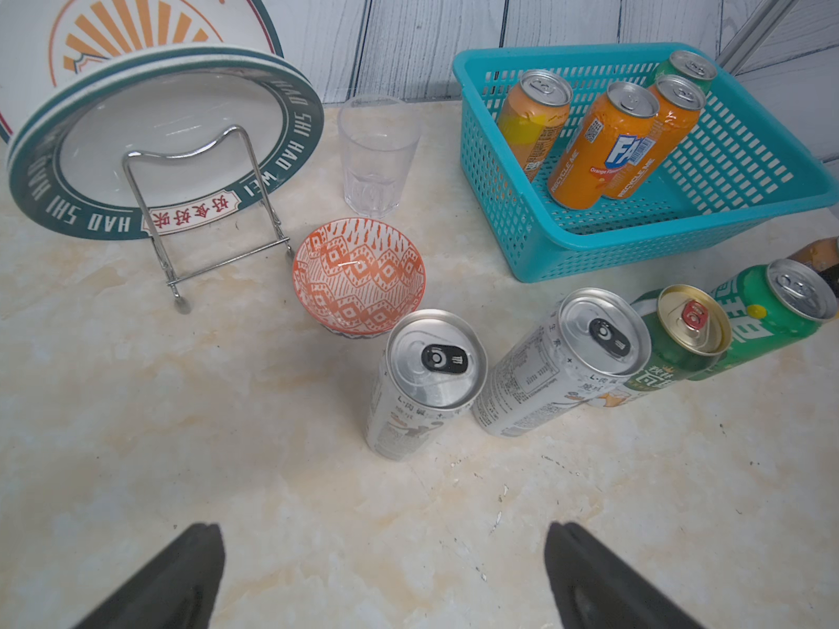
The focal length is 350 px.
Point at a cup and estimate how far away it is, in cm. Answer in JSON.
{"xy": [367, 164], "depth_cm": 33.4}
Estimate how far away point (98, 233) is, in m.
0.264
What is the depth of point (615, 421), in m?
0.330
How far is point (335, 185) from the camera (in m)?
0.418
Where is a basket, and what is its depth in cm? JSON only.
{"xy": [741, 175], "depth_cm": 40.8}
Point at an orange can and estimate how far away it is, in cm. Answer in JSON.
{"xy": [615, 125], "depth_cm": 34.6}
